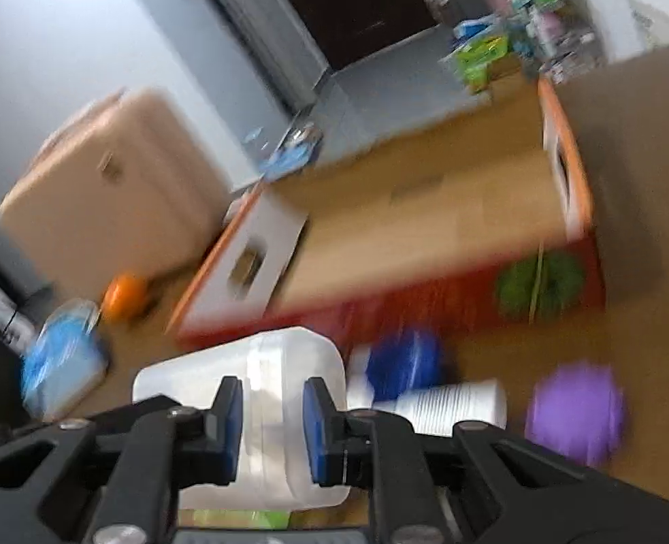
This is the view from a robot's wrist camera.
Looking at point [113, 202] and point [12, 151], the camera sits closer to point [113, 202].
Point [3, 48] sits two hundred fifty-seven centimetres from the camera.
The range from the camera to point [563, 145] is thirty-one centimetres.
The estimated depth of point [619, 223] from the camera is thirty-three centimetres.
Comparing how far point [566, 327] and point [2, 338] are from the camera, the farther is point [2, 338].
